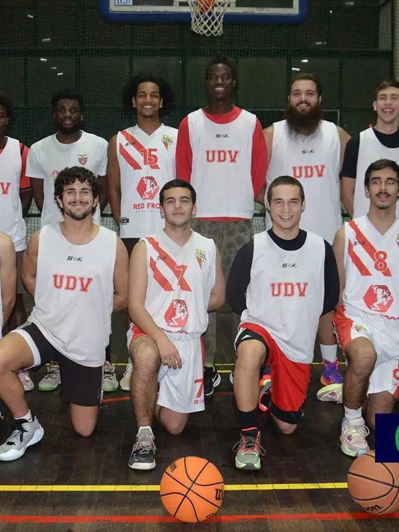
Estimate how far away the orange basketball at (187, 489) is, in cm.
304.9
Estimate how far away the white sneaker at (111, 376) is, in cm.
514.8
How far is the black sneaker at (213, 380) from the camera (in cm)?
486.3
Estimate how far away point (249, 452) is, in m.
3.688
